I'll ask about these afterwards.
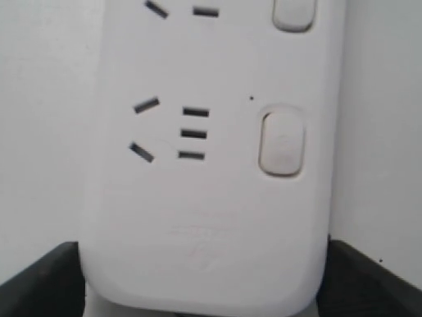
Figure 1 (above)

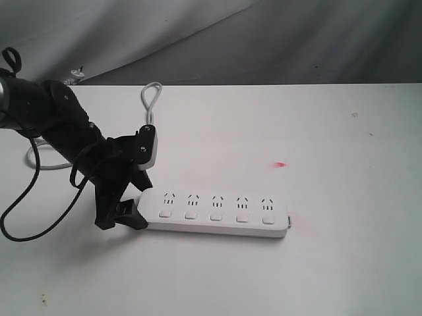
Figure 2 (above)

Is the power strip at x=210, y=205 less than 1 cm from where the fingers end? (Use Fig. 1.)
no
